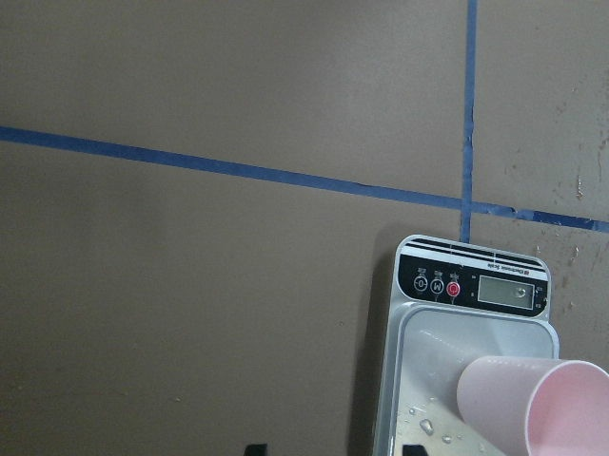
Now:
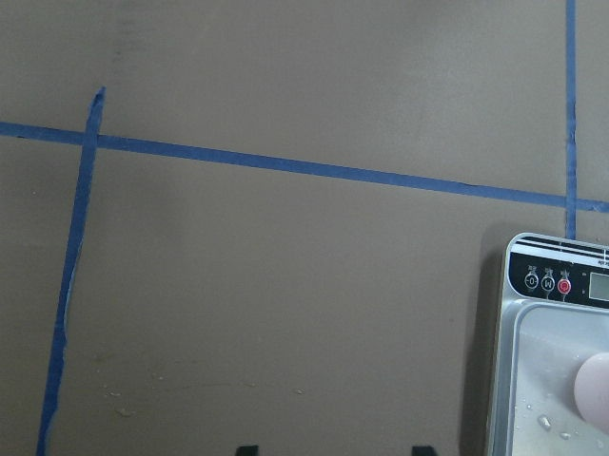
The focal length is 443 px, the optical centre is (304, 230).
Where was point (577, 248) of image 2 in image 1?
[467, 251]
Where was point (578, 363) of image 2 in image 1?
[461, 366]
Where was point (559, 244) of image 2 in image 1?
[450, 247]
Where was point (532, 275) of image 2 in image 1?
[421, 277]
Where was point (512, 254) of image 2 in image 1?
[402, 256]
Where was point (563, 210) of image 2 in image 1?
[458, 212]
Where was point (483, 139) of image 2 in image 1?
[380, 139]
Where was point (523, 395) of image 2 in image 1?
[406, 400]
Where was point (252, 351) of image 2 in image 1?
[125, 357]
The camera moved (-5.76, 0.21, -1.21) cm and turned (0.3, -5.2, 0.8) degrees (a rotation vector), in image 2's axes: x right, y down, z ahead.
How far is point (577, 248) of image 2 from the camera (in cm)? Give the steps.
Same point in image 1: (467, 251)
Lens distortion: small
With the camera's turn undone = (467, 251) rotated by (-0.3, 5.2, -0.8) degrees = (515, 252)
Shift in x = 515 − 577 = -62 px
Pixels from centre = 515 − 304 = 211 px
Depth = (focal length × move right − pixels from centre × move ahead) / shift = (443 × (-5.76) − 211 × (-1.21)) / (-62) = (-2551.68 − (-255.31)) / (-62) = -2296.37 / (-62) = 37.0 cm
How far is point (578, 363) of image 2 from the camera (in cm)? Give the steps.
Same point in image 1: (461, 366)
Lens distortion: small
With the camera's turn undone = (461, 366) rotated by (-0.3, 5.2, -0.8) degrees = (510, 371)
Shift in x = 510 − 578 = -68 px
Pixels from centre = 510 − 304 = 206 px
Depth = (focal length × move right − pixels from centre × move ahead) / shift = (443 × (-5.76) − 206 × (-1.21)) / (-68) = (-2551.68 − (-249.26)) / (-68) = -2302.42 / (-68) = 33.9 cm
